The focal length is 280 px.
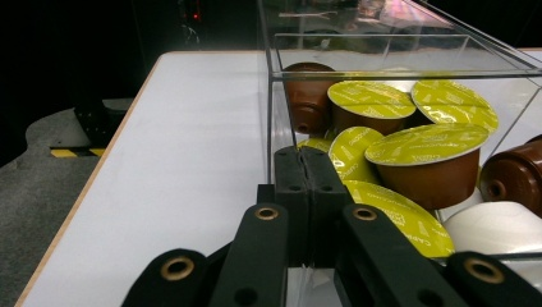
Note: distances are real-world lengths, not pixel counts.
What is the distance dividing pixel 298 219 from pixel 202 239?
0.184 m

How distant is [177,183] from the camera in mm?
286

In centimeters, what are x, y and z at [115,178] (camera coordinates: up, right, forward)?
(-2.5, -15.9, 28.2)

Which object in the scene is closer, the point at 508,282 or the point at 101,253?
the point at 508,282

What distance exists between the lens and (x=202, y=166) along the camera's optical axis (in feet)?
1.011

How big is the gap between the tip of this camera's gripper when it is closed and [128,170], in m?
0.240

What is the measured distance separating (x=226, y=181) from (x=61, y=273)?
15.4cm

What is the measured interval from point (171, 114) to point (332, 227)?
345 mm

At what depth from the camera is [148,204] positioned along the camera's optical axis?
0.263m

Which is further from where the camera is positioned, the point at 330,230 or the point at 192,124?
the point at 192,124

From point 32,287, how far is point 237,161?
0.656ft

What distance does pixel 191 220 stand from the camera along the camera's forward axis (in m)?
0.253

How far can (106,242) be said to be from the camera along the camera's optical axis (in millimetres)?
230

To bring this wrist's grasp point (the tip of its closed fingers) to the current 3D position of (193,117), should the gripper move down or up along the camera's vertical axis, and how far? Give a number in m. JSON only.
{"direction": "up", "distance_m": 0.057}

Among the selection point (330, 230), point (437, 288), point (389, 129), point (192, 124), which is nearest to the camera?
point (437, 288)

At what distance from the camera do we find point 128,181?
0.281 metres

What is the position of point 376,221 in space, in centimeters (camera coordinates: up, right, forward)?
(-1.6, 2.5, 6.6)

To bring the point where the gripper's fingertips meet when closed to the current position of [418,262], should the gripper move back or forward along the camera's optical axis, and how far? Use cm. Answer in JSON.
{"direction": "back", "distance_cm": 6.0}

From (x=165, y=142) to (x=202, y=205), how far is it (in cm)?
10.8

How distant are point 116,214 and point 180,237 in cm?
6.6

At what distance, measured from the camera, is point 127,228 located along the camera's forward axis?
0.792 ft

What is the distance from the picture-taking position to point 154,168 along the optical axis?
0.298 metres

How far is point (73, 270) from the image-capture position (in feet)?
0.685

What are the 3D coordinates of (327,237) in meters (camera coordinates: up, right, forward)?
(-0.023, 0.016, 0.078)

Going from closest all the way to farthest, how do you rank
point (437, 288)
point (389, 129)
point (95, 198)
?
point (437, 288) → point (389, 129) → point (95, 198)

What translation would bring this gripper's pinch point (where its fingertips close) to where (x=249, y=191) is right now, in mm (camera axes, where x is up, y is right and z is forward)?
(-32, -32, 175)

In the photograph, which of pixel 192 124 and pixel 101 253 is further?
pixel 192 124
